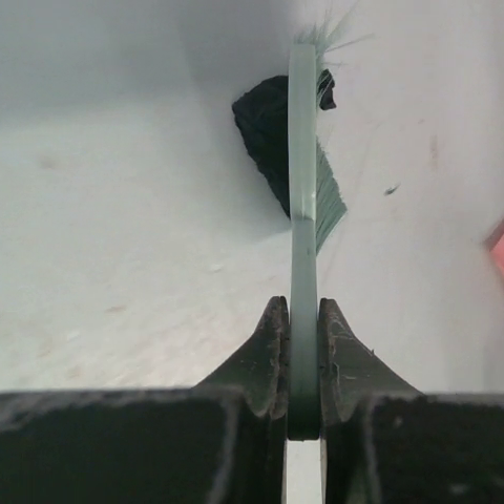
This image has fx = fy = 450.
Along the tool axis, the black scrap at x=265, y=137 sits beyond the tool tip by 12 cm.
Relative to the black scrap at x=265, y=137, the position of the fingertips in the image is lower.
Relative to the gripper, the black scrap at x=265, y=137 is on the left.
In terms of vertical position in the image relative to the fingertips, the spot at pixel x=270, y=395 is further down.
